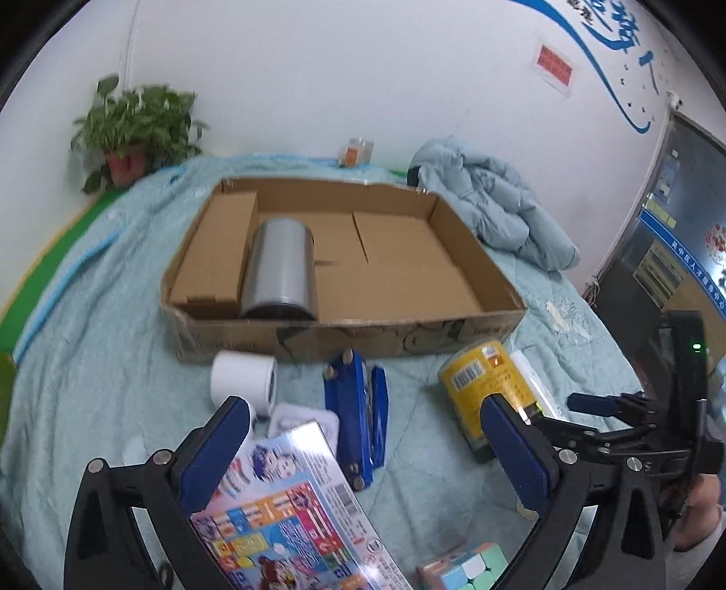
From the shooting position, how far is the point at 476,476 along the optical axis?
257 mm

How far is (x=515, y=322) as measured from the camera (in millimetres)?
368

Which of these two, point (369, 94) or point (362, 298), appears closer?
point (362, 298)

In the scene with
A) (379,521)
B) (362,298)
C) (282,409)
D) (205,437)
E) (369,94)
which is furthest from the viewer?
(369,94)

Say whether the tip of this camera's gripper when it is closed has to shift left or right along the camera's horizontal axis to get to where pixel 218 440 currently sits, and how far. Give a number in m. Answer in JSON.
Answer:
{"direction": "left", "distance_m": 0.049}

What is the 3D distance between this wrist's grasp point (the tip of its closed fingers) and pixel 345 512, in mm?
115

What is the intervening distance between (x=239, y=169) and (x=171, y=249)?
44.4 centimetres

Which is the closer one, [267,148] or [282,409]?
[282,409]

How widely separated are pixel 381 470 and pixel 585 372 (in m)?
0.428

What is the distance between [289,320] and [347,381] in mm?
84

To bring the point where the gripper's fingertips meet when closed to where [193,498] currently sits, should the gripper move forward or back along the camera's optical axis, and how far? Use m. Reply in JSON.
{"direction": "back", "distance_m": 0.074}

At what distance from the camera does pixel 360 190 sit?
561 mm

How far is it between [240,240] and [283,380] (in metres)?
0.192

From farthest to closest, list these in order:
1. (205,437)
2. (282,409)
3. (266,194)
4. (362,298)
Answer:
(266,194)
(362,298)
(282,409)
(205,437)

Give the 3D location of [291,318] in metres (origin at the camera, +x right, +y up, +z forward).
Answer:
(-0.072, -0.005, 0.272)

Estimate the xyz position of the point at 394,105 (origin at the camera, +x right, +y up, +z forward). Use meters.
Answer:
(0.109, 0.727, 0.769)

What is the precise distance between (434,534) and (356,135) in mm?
1059

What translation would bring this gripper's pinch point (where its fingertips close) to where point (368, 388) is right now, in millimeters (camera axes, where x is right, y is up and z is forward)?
(6, -46, 162)

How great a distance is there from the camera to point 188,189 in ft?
1.881

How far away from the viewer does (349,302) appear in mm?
399

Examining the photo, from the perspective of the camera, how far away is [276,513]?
151 millimetres

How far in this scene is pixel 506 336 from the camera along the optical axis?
387 millimetres

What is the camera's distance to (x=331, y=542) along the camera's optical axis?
147 mm

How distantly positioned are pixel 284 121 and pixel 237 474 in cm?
94.7

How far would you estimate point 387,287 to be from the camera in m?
0.438

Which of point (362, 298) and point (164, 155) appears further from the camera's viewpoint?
point (164, 155)

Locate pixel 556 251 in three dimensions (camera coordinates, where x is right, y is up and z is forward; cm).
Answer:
(50.1, 16.1, 58.5)
